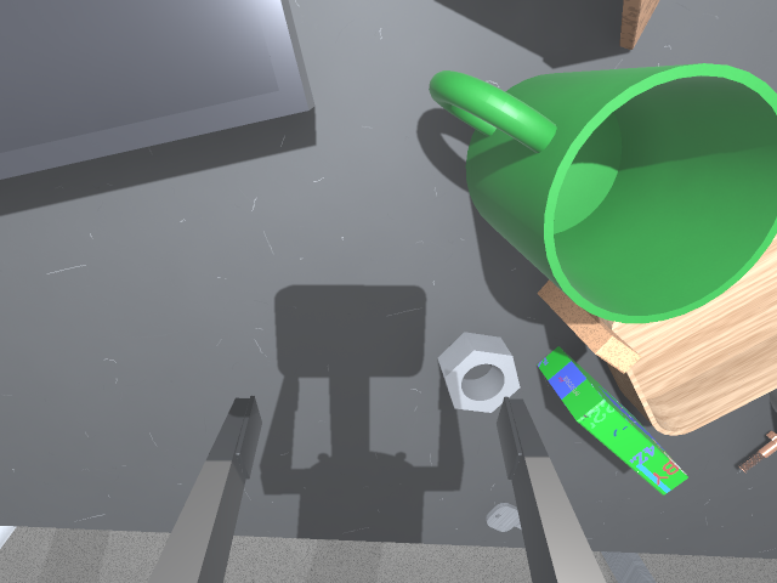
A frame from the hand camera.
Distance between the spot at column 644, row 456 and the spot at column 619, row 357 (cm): 8.1
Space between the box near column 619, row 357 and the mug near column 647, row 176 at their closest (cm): 2.4
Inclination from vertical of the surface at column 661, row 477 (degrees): 90
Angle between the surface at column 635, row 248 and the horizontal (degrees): 90
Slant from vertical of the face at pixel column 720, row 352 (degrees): 90
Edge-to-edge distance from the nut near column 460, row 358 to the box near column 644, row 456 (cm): 1.7
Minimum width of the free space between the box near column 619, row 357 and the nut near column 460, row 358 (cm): 3.3
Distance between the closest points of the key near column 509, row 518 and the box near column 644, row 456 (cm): 8.6
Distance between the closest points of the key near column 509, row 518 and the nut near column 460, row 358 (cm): 9.9
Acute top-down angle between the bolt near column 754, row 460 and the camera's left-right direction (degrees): 51
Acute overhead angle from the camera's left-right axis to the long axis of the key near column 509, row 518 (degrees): 35
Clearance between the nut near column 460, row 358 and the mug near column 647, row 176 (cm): 5.9
